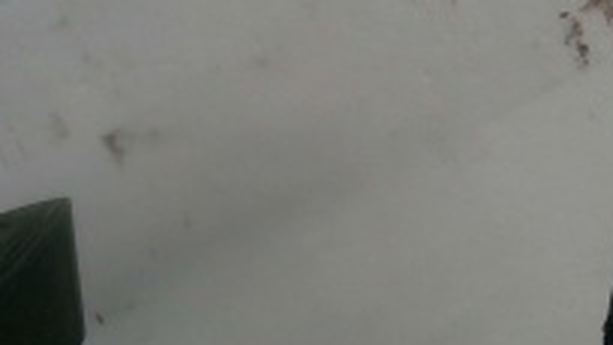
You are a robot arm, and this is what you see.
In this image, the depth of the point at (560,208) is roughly 17 centimeters.
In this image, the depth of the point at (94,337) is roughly 16 centimeters.
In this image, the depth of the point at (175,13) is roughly 15 centimeters.
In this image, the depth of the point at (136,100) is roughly 15 centimeters.
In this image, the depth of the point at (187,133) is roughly 16 centimeters.
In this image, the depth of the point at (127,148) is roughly 15 centimeters.
